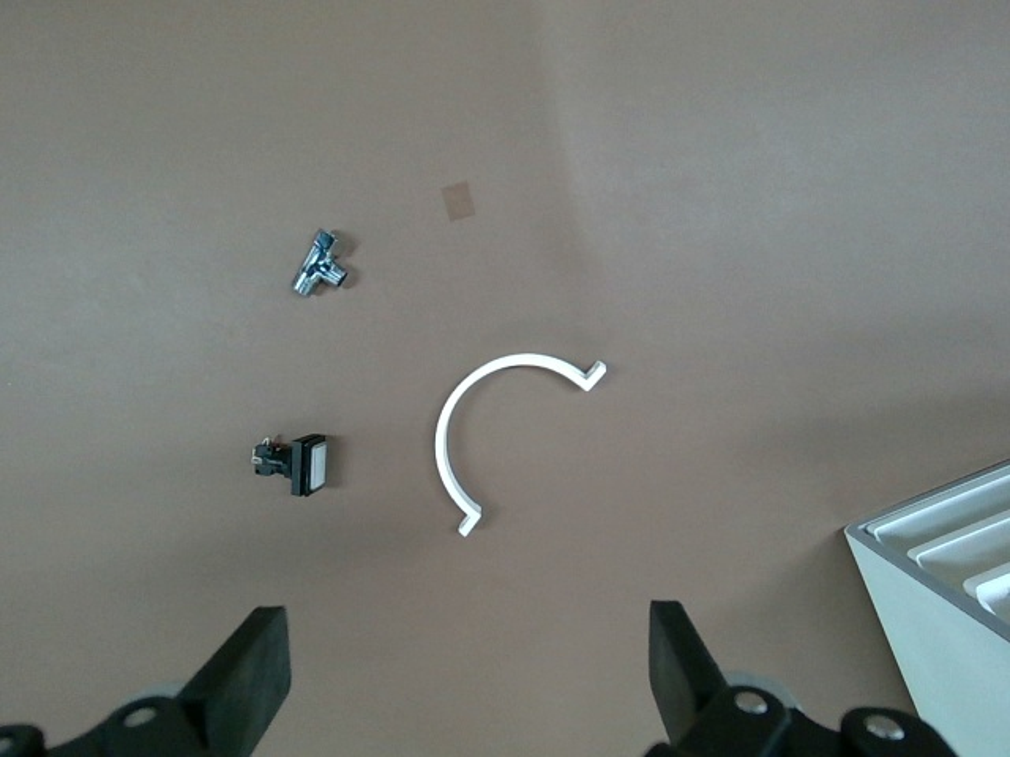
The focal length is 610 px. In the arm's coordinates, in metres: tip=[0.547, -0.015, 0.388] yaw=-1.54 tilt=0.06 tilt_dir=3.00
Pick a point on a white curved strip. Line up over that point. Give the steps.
White curved strip: at (587, 379)
Where the gripper would land: (503, 390)
Offset right in the picture ≈ 0.075 m
Offset up in the picture ≈ 0.012 m
Picture right, in the arm's axes = (cos(yaw), sin(yaw)) = (cos(-1.54), sin(-1.54)) = (0.031, -1.000)
Picture up, in the arm's axes = (-sin(yaw), cos(yaw)) = (1.000, 0.031)
Move = offset right · picture right + offset up · picture up = 0.075 · (0.031, -1.000) + 0.012 · (1.000, 0.031) = (0.014, -0.075) m
Goal = tip + move = (0.547, -0.015) + (0.014, -0.075) = (0.561, -0.090) m
Length of the move = √(0.014² + (-0.075)²) = 0.076 m
Lined up before the move (within 0.02 m)? 0.076 ≥ 0.02, so no
